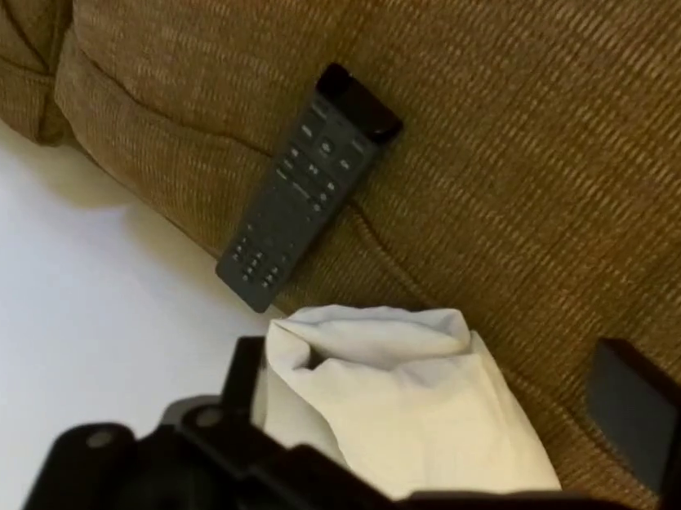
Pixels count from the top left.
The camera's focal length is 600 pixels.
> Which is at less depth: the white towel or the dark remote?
the white towel
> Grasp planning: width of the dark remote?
1.7 inches
